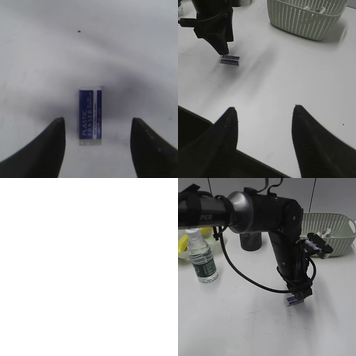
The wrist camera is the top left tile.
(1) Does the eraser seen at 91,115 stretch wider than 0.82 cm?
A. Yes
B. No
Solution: A
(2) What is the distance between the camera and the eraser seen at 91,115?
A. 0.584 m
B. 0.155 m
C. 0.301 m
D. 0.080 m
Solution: B
